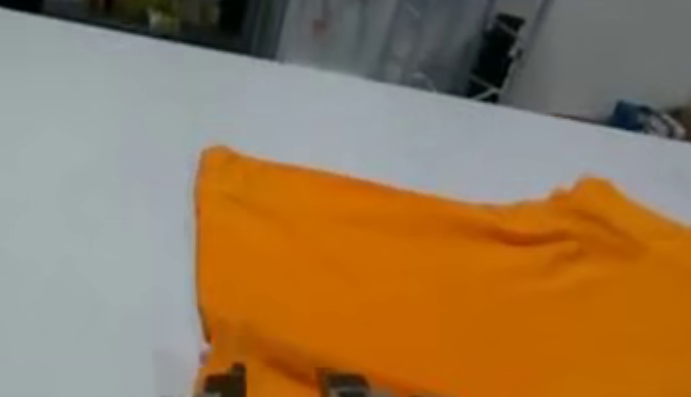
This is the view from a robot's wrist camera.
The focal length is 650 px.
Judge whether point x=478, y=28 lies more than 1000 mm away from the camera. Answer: Yes
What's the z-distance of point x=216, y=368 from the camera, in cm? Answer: About 31.0 cm from the camera.
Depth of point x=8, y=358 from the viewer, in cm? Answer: Estimated at 27.6 cm.
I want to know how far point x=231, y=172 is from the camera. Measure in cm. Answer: Close to 48.1 cm.
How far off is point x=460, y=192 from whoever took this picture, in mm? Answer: 576 mm, roughly.
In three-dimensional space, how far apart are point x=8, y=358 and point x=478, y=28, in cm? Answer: Approximately 220.2 cm.
